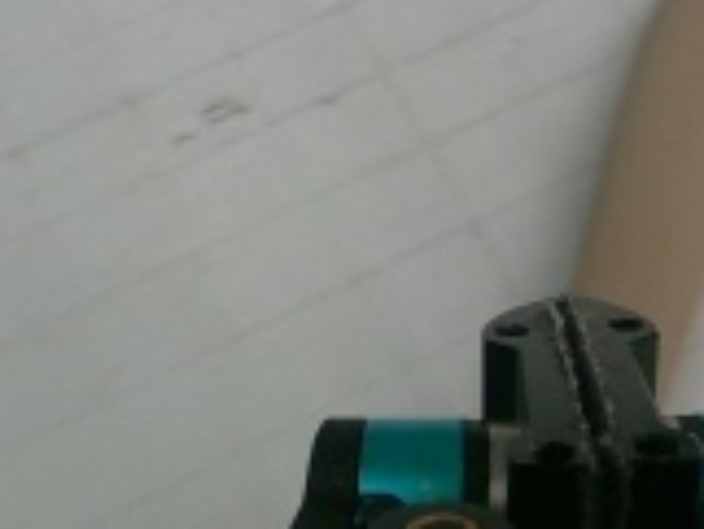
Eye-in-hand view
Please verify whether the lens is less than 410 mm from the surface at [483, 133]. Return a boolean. True
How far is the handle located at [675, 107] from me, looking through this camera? Approx. 172 mm
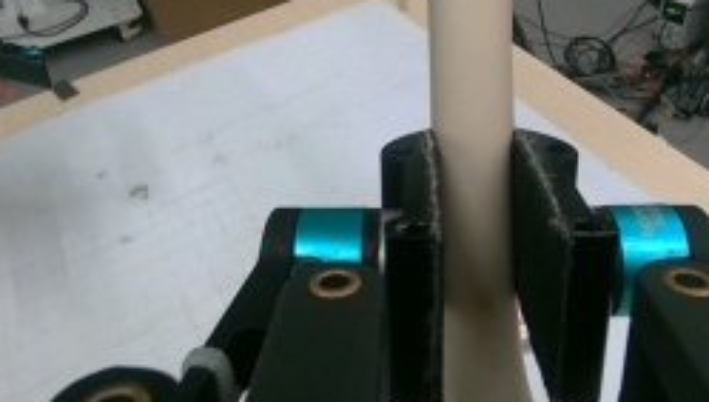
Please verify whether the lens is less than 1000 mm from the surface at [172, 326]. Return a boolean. True
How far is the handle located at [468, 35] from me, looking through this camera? Approx. 97 mm
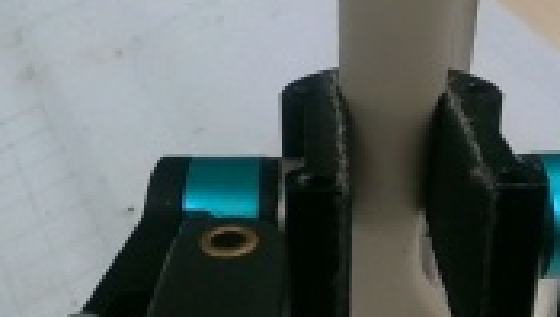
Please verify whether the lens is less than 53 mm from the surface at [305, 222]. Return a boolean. False
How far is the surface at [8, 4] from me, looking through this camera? Approx. 468 mm
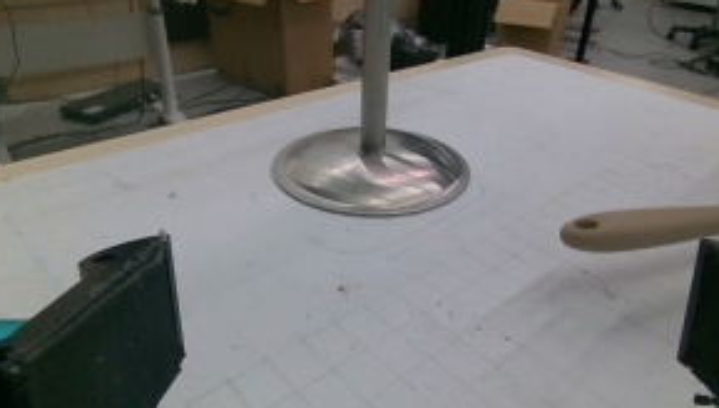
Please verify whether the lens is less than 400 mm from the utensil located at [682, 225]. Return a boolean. True
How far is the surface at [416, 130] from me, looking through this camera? Approx. 490 mm
